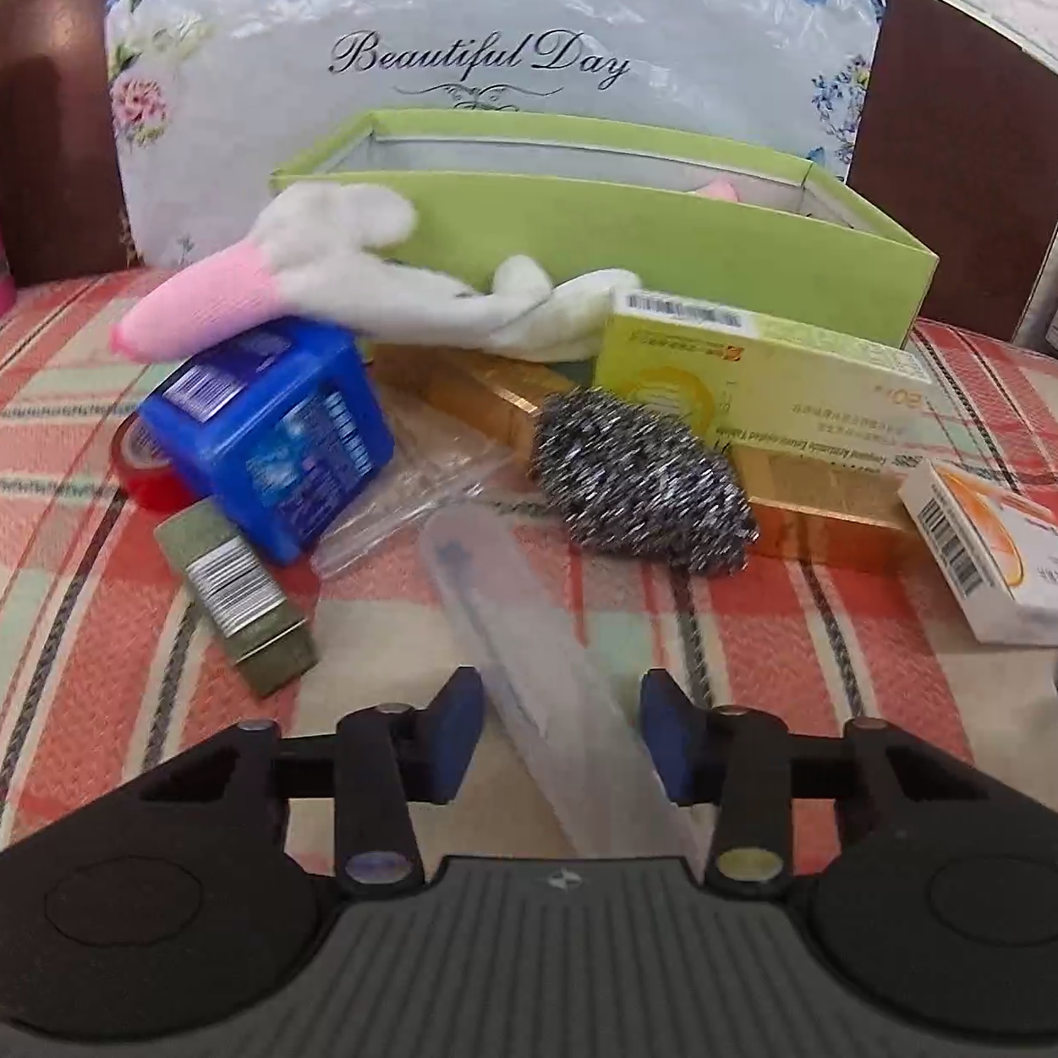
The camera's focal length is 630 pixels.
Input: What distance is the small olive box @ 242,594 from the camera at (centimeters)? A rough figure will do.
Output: 15
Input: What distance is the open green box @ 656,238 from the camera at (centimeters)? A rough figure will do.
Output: 22
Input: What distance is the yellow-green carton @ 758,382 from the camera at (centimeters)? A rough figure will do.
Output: 20
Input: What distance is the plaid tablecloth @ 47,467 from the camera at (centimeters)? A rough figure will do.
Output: 20
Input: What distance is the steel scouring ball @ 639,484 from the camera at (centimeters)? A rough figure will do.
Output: 17
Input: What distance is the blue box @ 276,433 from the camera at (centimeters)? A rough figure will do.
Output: 15
